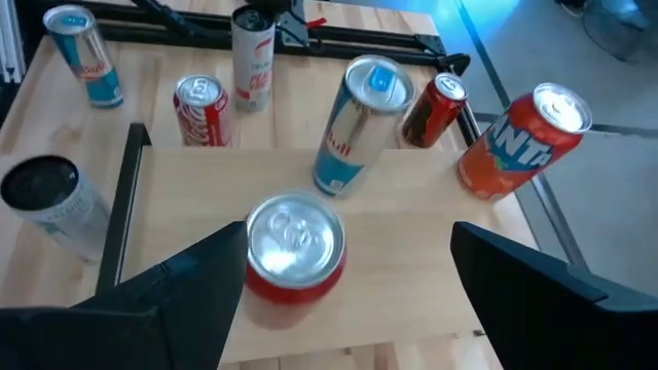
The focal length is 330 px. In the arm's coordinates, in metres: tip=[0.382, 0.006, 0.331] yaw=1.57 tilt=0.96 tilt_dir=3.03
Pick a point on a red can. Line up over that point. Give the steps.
Red can: at (293, 249)
Where the gripper would land: (320, 303)
Offset right in the picture ≈ -0.017 m
Offset up in the picture ≈ 0.024 m
Picture right, in the arm's axes = (cos(yaw), sin(yaw)) = (cos(1.57), sin(1.57)) = (0.001, 1.000)
Picture up, in the arm's axes = (-sin(yaw), cos(yaw)) = (-1.000, 0.001)
Move = offset right · picture right + offset up · picture up = -0.017 · (0.001, 1.000) + 0.024 · (-1.000, 0.001) = (-0.024, -0.017) m
New position = tip + move = (0.382, 0.006) + (-0.024, -0.017) = (0.358, -0.011) m
Distance to move = √((-0.024)² + (-0.017)²) = 0.029 m
Lined up to begin with (within 0.02 m)? 0.029 ≥ 0.02, so no
